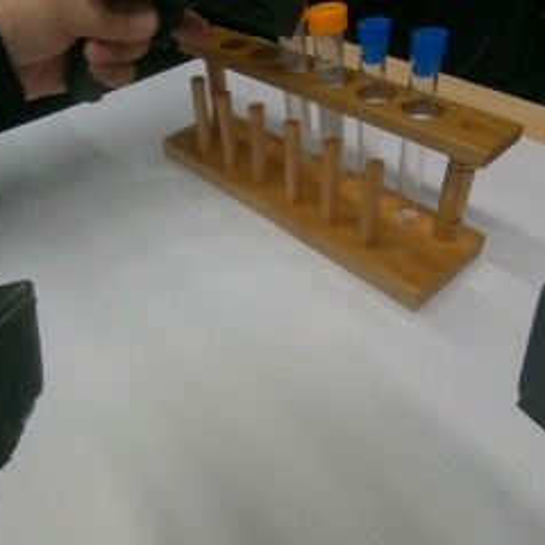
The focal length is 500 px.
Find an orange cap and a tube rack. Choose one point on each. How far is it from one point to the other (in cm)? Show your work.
Orange cap: at (323, 28), depth ≈ 26.6 cm
Tube rack: at (407, 255), depth ≈ 28.3 cm
Difference in the image plane ≈ 13.3 cm
Depth difference = 28.3 - 26.6 = 1.7 cm
Distance = sqrt(difference in the image plane^2 + depth difference^2) = sqrt(13.3^2 + 1.7^2) = 13.4 cm
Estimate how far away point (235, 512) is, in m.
0.204
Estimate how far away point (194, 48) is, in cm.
35.5
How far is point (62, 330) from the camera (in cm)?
28.4
